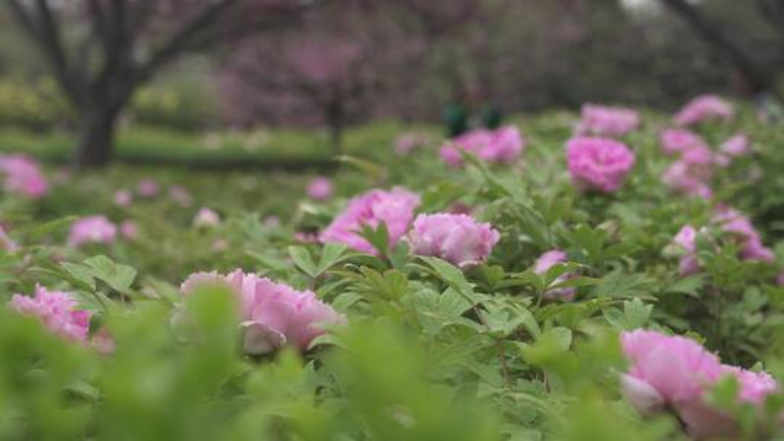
What does the pink flower cluster @ (272, 311) measure lengthwise?
[a] 0.17m
[b] 0.34m
[c] 0.70m
Answer: a
What's the camera depth reading for the pink flower cluster @ (272, 311)?
[a] 1.36m
[b] 0.64m
[c] 0.30m
[d] 2.90m
Answer: a
